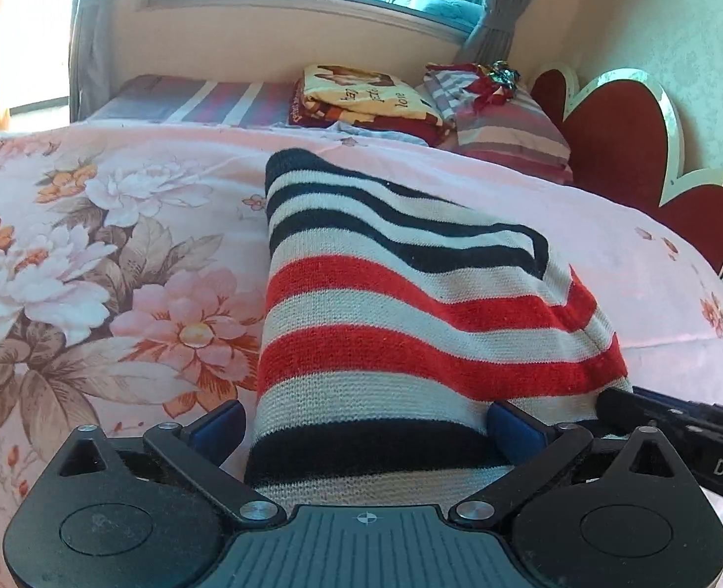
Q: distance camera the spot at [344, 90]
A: approximately 106.8 cm
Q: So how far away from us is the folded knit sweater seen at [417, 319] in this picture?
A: approximately 13.9 cm
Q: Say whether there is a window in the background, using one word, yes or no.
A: Yes
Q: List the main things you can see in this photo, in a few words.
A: Striped knit garment, floral bedspread, headboard, folded bedding, curtains, gripper
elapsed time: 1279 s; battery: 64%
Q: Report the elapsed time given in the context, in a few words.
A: 1279 s
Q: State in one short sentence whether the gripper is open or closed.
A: The gripper is open.
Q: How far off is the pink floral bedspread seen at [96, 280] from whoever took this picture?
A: approximately 18.2 cm
